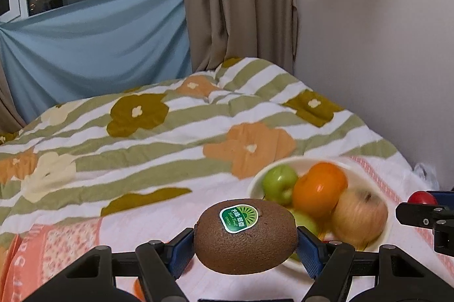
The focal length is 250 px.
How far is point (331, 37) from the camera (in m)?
1.040
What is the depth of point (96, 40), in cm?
101.3
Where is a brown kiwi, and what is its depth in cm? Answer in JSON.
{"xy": [246, 236], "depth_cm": 12.4}
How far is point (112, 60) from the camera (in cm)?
113.3
